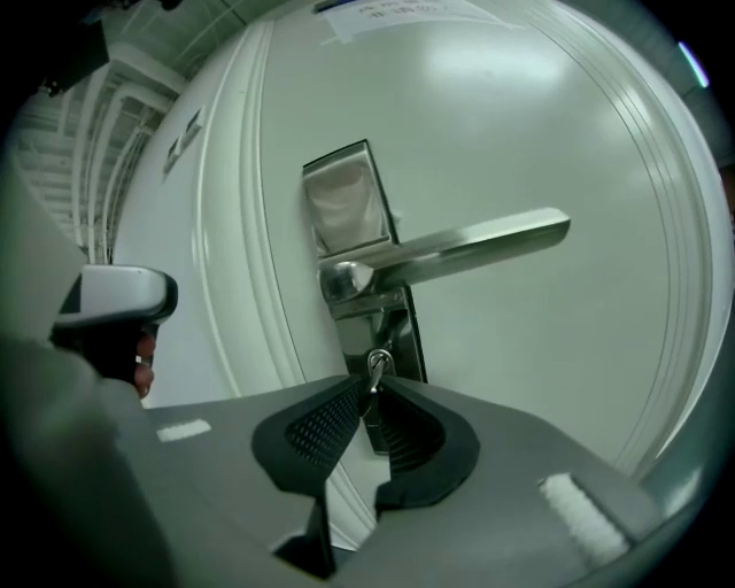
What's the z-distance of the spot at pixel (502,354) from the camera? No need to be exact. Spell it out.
Twelve centimetres.
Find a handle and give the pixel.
(484,248)
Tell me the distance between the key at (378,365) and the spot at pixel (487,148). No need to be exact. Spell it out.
Twenty centimetres.
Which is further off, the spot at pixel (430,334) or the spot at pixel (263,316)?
The spot at pixel (263,316).
